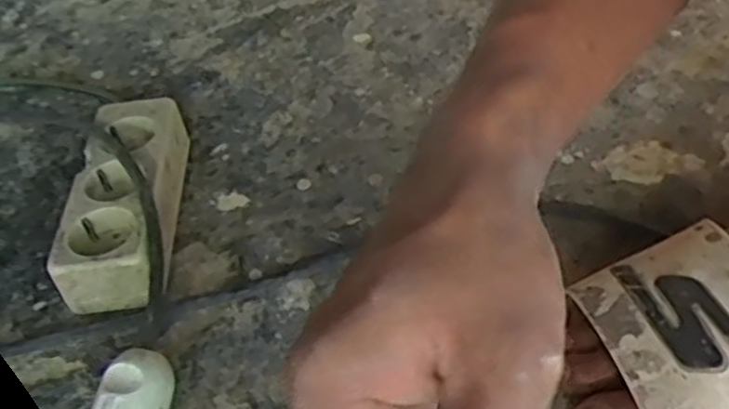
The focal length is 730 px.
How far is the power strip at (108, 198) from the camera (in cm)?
46.1
